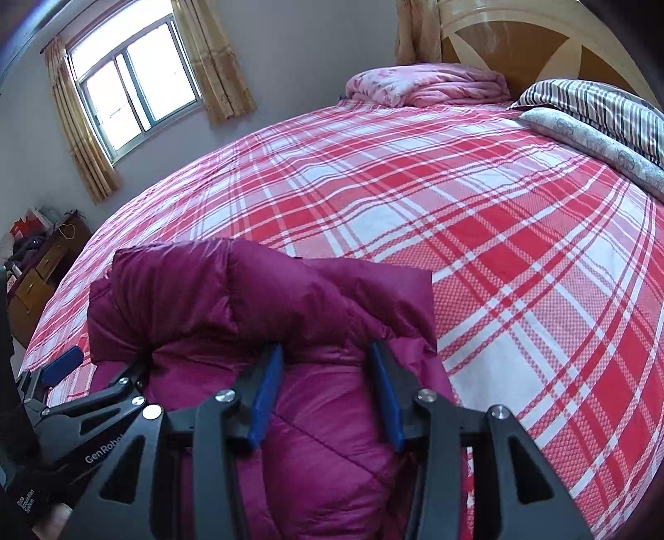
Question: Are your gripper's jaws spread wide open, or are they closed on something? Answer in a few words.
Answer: Closed on something

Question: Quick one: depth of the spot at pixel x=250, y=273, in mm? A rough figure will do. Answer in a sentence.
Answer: Relative to the camera, the spot at pixel x=250, y=273 sits at a depth of 107 mm.

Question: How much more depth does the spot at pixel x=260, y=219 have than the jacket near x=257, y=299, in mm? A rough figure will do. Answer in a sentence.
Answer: The offset in depth of the spot at pixel x=260, y=219 relative to the jacket near x=257, y=299 is 185 mm.

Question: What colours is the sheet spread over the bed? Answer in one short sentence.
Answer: The sheet is red and white.

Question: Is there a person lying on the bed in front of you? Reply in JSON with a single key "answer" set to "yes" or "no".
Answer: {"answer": "no"}

